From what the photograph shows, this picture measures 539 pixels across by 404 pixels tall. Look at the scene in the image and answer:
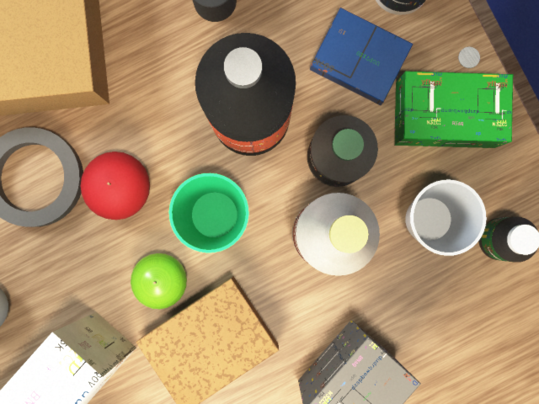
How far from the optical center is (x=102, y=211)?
38.15 inches

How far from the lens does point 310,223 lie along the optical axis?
0.816m

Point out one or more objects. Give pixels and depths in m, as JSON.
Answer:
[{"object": "cup", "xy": [446, 217], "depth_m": 1.020}, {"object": "box", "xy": [360, 56], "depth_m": 1.002}]

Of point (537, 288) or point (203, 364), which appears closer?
point (203, 364)

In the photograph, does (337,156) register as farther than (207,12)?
No

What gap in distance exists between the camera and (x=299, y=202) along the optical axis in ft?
3.362

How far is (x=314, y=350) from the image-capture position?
3.343 ft

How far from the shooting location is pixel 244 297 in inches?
38.25

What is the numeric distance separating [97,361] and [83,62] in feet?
1.001

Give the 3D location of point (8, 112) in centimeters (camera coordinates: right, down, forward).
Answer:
(-28.8, -9.9, 101.0)

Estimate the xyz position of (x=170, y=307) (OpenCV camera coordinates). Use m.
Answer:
(-0.111, 0.118, 1.021)

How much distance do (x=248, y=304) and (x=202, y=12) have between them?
32.1cm

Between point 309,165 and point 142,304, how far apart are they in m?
0.237

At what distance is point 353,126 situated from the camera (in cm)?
91.2

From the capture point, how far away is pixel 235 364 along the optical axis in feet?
3.144

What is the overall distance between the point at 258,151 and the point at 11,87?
26.4 centimetres

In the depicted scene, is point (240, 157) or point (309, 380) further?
point (240, 157)

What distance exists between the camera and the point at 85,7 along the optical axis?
93.9 cm
